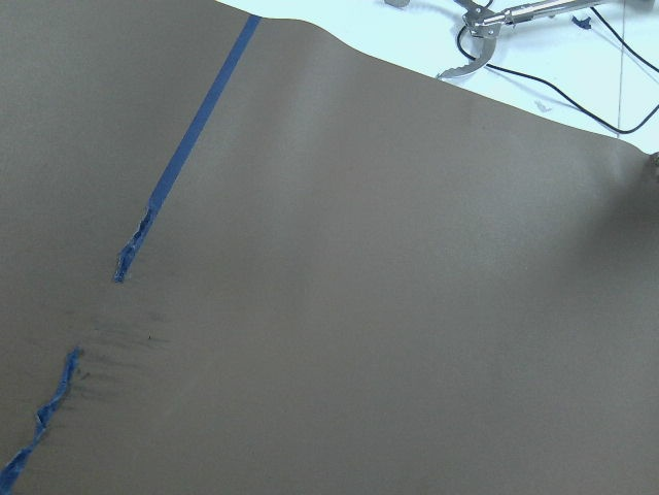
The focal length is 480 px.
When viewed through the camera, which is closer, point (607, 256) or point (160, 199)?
point (160, 199)

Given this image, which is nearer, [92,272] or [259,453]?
[259,453]

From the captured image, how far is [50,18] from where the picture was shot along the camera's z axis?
383mm

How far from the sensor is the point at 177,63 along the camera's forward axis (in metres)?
0.38

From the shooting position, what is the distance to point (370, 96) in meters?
0.40

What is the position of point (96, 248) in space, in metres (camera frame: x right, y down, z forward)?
(-0.154, -0.002, 0.316)

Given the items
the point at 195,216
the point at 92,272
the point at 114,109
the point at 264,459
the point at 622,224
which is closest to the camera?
the point at 264,459

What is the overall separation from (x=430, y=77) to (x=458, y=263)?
172mm

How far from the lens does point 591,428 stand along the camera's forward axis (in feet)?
1.04

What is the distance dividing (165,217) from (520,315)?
26.0cm

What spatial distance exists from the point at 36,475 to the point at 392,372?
21.4 cm

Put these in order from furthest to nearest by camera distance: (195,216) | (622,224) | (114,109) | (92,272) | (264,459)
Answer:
(622,224)
(114,109)
(195,216)
(92,272)
(264,459)

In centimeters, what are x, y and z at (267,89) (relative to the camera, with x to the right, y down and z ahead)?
(-5.1, -13.0, 38.6)

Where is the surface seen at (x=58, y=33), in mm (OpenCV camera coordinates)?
(-216, -172, 378)

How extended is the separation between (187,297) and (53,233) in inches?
3.92

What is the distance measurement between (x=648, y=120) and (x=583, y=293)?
35.7 cm

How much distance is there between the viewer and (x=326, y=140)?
375 mm

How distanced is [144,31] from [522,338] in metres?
0.38

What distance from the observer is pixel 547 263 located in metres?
0.36

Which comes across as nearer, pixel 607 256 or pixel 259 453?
pixel 259 453

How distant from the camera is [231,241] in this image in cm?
33.2

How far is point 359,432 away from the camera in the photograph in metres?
0.30

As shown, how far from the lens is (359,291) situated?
33.2cm
